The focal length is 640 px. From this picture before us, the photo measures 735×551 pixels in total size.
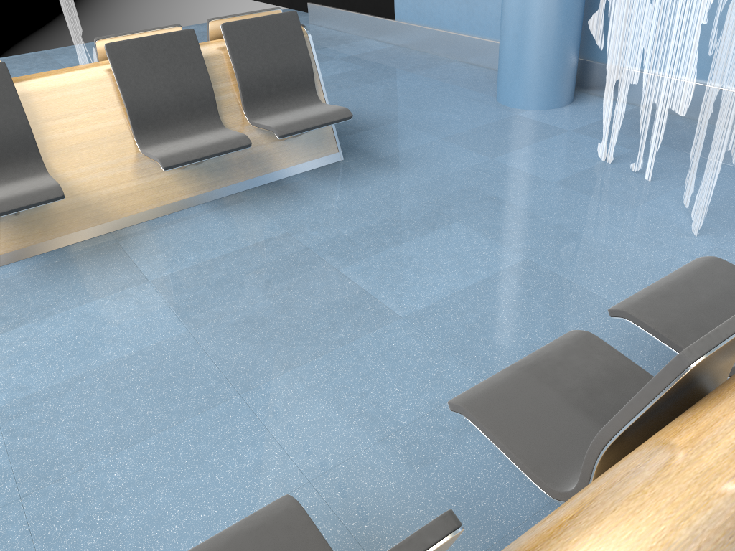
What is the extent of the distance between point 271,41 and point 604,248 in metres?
2.22

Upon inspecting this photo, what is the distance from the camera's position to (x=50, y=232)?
10.8 ft

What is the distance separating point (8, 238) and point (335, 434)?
214 centimetres

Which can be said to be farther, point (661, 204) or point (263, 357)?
point (661, 204)

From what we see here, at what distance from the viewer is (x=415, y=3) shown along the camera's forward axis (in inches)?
251

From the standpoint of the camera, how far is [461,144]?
167 inches

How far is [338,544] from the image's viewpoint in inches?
69.1

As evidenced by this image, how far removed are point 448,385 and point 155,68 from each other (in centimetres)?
237

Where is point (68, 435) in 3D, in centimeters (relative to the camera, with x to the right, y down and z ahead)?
(-102, 54, 217)

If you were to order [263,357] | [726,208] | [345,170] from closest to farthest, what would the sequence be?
[263,357] → [726,208] → [345,170]

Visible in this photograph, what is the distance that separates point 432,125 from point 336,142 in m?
0.86

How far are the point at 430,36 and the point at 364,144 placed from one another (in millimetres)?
2553

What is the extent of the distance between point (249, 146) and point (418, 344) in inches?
61.5

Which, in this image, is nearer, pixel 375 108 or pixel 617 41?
pixel 617 41

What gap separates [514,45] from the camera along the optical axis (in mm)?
4614

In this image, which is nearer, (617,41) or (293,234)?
(293,234)

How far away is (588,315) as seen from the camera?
2576 millimetres

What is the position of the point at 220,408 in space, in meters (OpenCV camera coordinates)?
(-0.52, 0.47, 2.23)

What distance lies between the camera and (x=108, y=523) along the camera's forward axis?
1853 millimetres

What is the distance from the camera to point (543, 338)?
8.08ft

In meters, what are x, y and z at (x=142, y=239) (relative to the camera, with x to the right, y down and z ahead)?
(-1.18, -0.19, 3.34)

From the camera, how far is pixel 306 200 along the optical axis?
12.0 feet

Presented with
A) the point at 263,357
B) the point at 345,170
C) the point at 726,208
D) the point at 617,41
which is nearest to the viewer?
the point at 263,357
